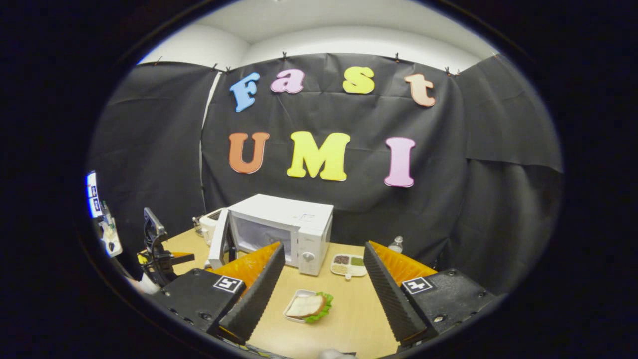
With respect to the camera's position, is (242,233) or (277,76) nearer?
(242,233)

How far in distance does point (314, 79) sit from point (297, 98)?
19.1cm

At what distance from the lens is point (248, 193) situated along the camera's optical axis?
998 mm

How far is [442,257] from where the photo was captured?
0.761 m

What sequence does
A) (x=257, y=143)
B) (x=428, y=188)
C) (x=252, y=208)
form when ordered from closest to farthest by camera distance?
(x=252, y=208)
(x=428, y=188)
(x=257, y=143)

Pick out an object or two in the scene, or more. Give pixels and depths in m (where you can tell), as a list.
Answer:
- bread tray [291, 310]
- microwave [289, 229]: 0.535 m

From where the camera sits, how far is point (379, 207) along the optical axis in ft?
2.812

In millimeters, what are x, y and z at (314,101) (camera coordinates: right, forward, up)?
(-44, 861, 569)

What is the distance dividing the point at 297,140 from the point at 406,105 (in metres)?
0.709

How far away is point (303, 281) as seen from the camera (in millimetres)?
507

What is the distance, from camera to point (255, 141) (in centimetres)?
92.0

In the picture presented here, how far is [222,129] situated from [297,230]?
37.11 inches

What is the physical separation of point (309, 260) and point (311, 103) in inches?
36.85

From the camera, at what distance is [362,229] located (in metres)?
0.899

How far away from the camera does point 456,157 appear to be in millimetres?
690

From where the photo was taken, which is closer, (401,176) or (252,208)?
(252,208)

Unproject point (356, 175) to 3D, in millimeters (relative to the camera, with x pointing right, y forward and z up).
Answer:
(194, 876, 48)

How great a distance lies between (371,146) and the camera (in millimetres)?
837
